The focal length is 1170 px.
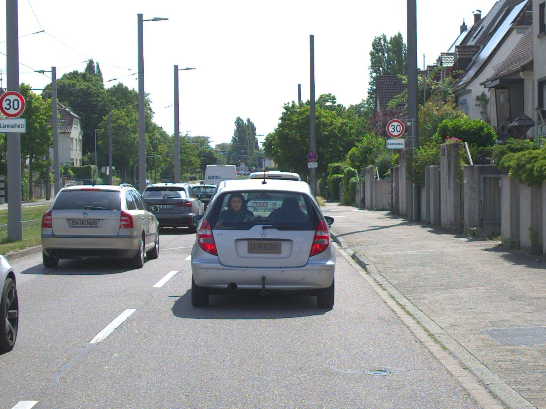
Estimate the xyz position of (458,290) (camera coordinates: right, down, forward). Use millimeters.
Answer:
(2576, 1193, 16211)

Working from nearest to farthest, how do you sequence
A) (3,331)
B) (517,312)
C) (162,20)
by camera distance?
(3,331) → (517,312) → (162,20)

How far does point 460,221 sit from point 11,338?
2335 centimetres

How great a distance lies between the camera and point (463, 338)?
37.6ft

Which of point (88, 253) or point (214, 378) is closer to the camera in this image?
point (214, 378)

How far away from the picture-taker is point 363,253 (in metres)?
23.8

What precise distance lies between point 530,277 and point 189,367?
9180mm

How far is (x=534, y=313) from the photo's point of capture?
13.5m

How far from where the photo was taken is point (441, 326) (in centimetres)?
1250

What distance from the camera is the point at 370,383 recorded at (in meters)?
8.93

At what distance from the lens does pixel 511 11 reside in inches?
2608

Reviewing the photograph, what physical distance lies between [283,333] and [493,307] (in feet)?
11.0

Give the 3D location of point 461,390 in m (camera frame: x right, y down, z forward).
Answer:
(1.42, 1.39, 8.77)

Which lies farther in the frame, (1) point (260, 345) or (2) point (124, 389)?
(1) point (260, 345)

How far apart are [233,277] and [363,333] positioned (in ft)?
6.56

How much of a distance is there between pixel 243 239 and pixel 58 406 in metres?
5.60

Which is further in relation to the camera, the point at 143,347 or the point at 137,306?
the point at 137,306

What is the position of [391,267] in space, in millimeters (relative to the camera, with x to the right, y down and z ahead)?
(2068, 1098, 20422)

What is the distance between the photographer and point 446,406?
26.5 feet

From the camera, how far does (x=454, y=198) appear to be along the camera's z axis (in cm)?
3338

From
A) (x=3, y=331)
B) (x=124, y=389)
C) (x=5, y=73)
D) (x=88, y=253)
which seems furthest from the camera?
(x=5, y=73)

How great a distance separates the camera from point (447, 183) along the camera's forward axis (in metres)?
35.8

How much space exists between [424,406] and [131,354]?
3363mm
